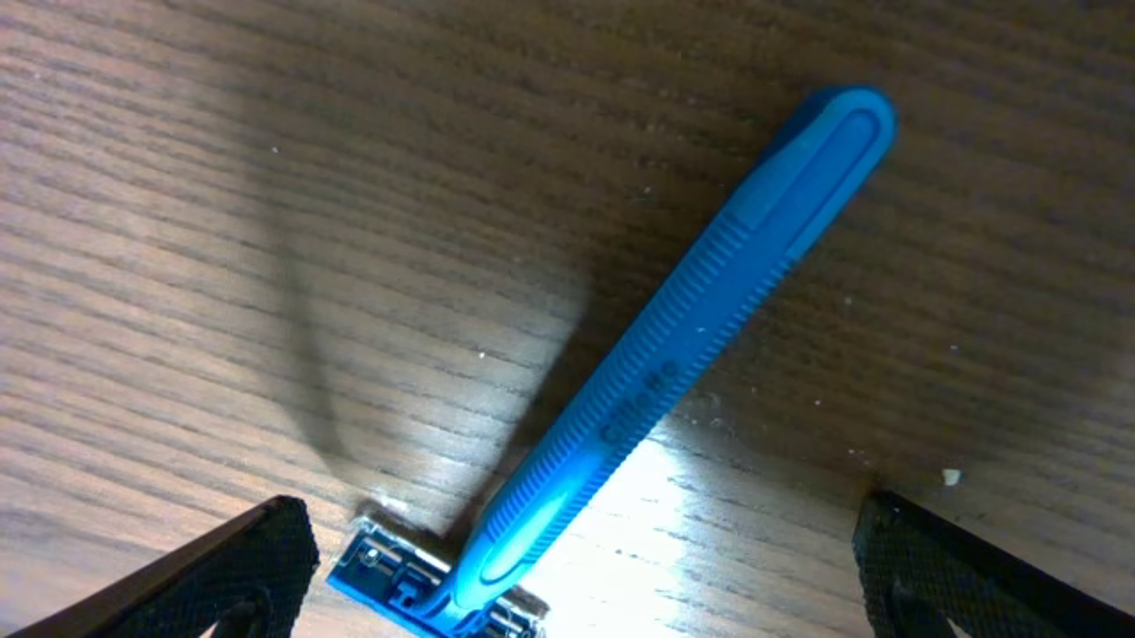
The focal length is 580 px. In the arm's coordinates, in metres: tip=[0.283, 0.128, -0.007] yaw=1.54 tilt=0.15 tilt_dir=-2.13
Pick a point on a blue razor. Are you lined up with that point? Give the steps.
Blue razor: pixel (648, 389)
Spot straight below the gripper: (567, 524)
Offset right in the picture ~ 0.011 m
Offset up in the picture ~ 0.029 m
Picture right, in the arm's axes = (cos(yaw), sin(yaw)) = (cos(1.54), sin(1.54)) = (0.031, 1.000)
Picture up, in the arm's axes = (-sin(yaw), cos(yaw)) = (-1.000, 0.031)
Move = offset right * picture right + offset up * picture up = 0.011 * (0.031, 1.000) + 0.029 * (-1.000, 0.031) = (-0.029, 0.012) m
Goal = tip + move = (0.283, 0.128) + (-0.029, 0.012) = (0.254, 0.140) m
Distance to move = sqrt((-0.029)**2 + 0.012**2) = 0.031 m
Lined up (within 0.02 m)? 0.031 >= 0.02, so no
